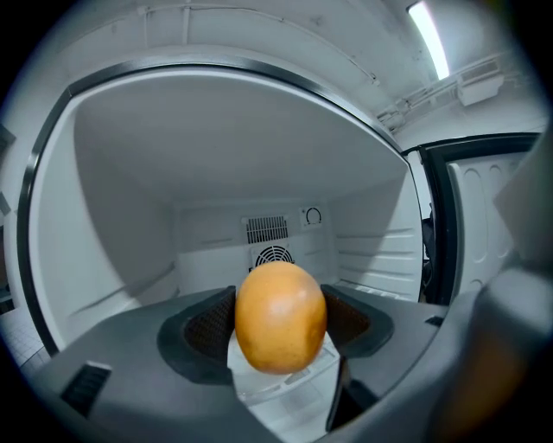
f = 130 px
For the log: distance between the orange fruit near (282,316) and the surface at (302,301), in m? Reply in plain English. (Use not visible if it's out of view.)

That's roughly 0.014 m.

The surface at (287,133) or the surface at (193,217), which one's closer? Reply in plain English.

The surface at (287,133) is closer.

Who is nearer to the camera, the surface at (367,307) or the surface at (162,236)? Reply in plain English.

The surface at (367,307), I think.

